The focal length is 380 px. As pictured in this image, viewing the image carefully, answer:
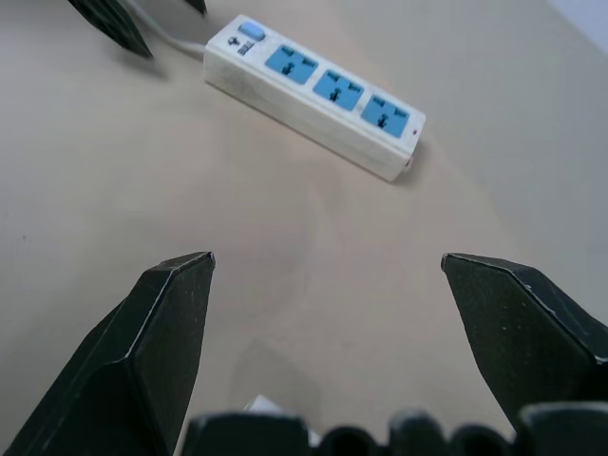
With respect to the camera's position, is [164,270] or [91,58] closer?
[164,270]

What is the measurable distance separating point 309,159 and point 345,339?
5.38 inches

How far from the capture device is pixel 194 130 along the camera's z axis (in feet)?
0.867

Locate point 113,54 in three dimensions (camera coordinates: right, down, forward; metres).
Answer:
(-0.135, -0.125, 0.273)

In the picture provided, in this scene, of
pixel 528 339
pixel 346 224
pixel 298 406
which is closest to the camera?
pixel 528 339

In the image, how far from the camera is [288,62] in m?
0.285

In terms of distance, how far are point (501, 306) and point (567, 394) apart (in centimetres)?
2.0

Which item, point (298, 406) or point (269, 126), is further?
point (269, 126)

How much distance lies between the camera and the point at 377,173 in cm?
29.6

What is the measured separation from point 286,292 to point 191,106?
0.154 meters

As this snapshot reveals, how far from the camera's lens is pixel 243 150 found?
0.270 m

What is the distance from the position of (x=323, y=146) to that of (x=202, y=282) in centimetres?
21.7

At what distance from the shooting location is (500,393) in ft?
0.258

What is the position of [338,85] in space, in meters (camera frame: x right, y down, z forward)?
(0.030, -0.110, 0.291)

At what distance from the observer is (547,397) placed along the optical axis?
65 millimetres

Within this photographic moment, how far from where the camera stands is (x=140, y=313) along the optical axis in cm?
6.5

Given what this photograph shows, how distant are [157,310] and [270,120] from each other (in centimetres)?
24.6

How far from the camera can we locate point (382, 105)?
298 millimetres

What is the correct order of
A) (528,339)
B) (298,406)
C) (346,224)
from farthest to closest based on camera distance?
(346,224)
(298,406)
(528,339)

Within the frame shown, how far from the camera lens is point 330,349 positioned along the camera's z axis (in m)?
0.208

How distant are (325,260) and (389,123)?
0.404 ft

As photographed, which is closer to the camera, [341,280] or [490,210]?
[341,280]

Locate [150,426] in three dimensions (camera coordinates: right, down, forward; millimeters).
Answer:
(-25, 33, 62)
